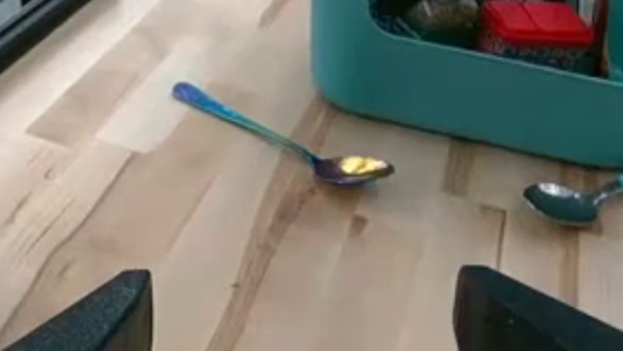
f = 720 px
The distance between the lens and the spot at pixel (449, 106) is 48.1 cm.
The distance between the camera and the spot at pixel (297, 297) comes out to 37.6 cm.
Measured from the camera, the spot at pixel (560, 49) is 47.6 cm away.
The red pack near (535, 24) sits 47.0 cm from the camera.
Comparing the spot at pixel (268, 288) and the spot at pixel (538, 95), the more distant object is the spot at pixel (538, 95).
